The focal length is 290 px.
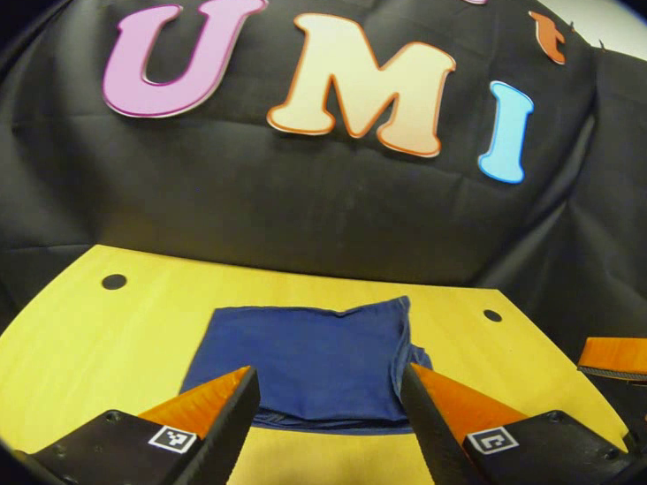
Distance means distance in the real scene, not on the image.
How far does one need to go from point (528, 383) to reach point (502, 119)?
2.004 ft

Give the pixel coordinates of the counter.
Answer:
(79, 346)

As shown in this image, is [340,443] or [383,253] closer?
[340,443]

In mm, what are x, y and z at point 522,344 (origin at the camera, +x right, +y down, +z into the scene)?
(419, 241, 451)

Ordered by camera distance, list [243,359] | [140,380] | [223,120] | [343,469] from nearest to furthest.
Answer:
[343,469] → [140,380] → [243,359] → [223,120]

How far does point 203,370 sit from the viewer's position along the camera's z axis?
1.016 feet

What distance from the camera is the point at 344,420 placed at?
0.26 metres

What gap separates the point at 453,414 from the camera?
83 millimetres

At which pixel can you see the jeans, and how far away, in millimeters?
(312,361), 365 millimeters

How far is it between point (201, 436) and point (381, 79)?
0.56 metres

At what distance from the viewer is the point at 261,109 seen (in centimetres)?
42.4

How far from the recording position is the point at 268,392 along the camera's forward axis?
0.29 meters

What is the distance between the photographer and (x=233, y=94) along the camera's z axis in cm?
40.3

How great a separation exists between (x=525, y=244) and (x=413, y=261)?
33.3 cm

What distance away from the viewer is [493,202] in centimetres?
56.6

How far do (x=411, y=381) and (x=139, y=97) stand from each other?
59.5 centimetres

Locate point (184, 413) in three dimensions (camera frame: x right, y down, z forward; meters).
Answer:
(-0.057, 0.076, 0.083)

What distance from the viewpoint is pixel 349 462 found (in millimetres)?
214

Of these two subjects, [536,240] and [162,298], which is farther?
[536,240]
